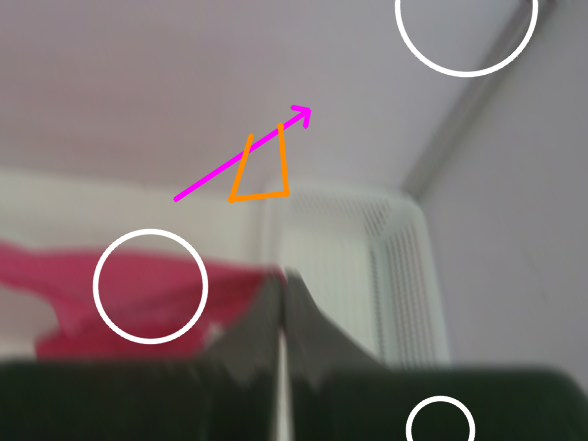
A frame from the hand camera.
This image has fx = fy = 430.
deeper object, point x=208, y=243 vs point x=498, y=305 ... point x=208, y=243
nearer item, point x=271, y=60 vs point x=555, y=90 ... point x=555, y=90
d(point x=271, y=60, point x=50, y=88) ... 12.0 inches
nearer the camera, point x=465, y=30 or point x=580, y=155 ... point x=580, y=155
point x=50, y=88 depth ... 22.8 inches
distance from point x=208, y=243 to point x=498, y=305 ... 18.0 inches
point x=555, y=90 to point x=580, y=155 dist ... 3.5 inches
